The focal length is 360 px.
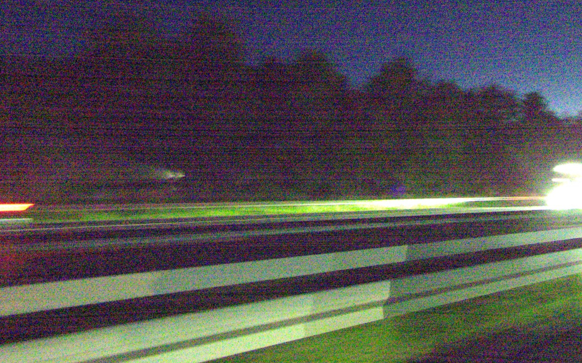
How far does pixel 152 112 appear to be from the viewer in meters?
25.5

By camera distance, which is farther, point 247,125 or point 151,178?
point 247,125

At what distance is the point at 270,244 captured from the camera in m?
5.50

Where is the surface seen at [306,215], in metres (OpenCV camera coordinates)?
(0.92, 1.93, 21.30)

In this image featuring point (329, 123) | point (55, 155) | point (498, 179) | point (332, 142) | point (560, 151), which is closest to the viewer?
point (55, 155)

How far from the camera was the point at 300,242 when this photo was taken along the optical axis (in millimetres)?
5729

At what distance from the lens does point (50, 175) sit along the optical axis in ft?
70.2

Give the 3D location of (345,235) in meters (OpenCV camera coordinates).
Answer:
(0.95, 0.91, 6.24)

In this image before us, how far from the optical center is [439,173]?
123ft

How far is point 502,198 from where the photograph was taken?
35814 mm

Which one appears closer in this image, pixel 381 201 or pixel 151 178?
pixel 151 178

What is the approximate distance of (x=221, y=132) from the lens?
27.5 meters

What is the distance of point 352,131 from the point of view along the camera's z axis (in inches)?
1301

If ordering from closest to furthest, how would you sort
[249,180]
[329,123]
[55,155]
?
1. [55,155]
2. [249,180]
3. [329,123]

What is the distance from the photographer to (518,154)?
152 feet

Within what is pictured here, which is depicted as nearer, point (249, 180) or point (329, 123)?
point (249, 180)

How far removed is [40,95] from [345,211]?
21.1 metres

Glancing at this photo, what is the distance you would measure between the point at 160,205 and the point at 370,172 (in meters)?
19.5

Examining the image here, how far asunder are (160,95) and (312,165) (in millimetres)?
12878

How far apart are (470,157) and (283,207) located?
2711 cm

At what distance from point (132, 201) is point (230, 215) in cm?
599

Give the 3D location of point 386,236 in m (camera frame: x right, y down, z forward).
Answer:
(1.78, 0.97, 6.58)

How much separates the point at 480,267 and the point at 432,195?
33.2m
